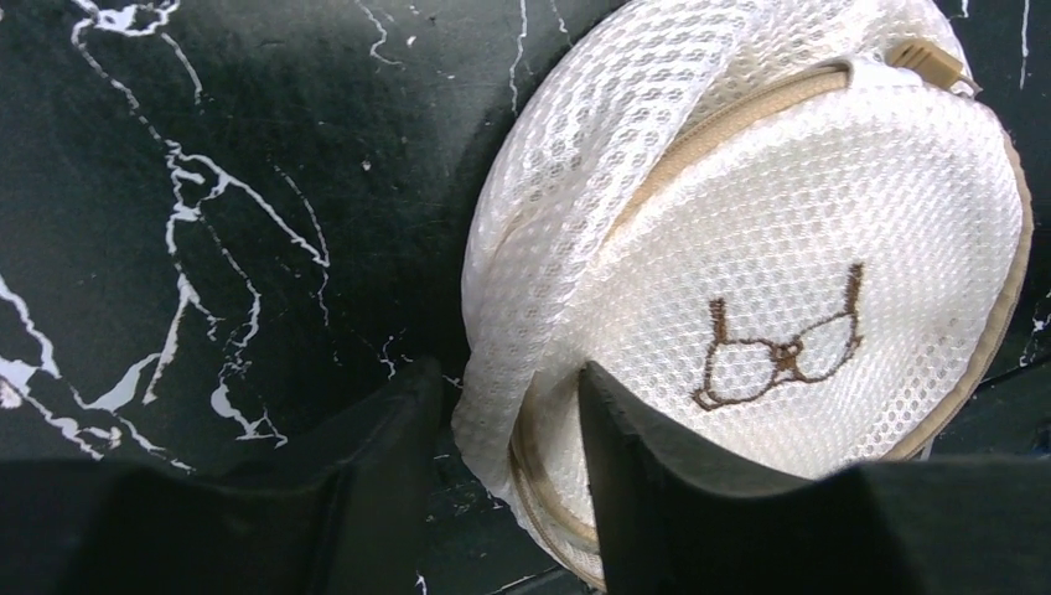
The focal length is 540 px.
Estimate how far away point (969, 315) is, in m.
0.166
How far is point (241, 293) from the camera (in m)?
0.130
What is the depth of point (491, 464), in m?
0.137
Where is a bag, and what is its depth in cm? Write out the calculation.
Pixel: (754, 228)
Endpoints: (471, 356), (1003, 130)
Size in the image = √((1003 − 471)² + (356 − 130)²) = 578 px
Actual size ≈ 14.4 cm
Depth = focal length × actual size ÷ size in the image = 540 × 14.4 ÷ 578 = 13.5 cm
